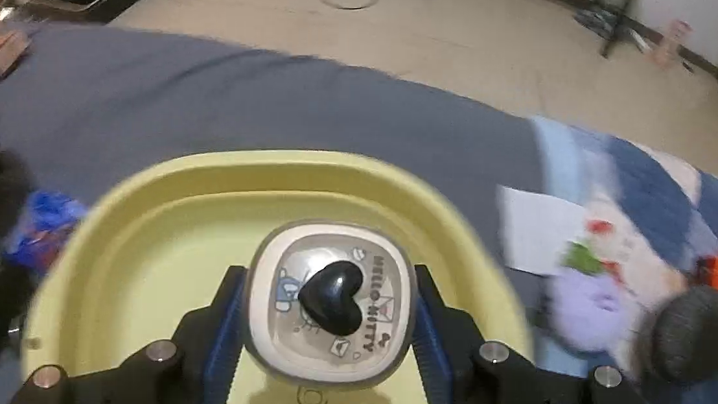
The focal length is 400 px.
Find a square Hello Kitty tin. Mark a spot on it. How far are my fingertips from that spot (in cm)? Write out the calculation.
Where the fingertips would meet: pixel (324, 282), depth ≈ 13.1 cm
Square Hello Kitty tin: pixel (331, 304), depth ≈ 9.4 cm
Forward = object depth - fingertip depth = 9.4 - 13.1 = -3.7 cm
Right of the fingertips ≈ 0.2 cm
Down from the fingertips ≈ -0.4 cm
Straight-line distance = sqrt(forward^2 + right^2 + down^2) = sqrt((-3.7)^2 + 0.2^2 + (-0.4)^2) = 3.7 cm
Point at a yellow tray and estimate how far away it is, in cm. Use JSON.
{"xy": [122, 254], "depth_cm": 21.9}
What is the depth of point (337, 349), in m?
0.09
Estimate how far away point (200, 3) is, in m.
1.42
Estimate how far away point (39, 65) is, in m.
0.32
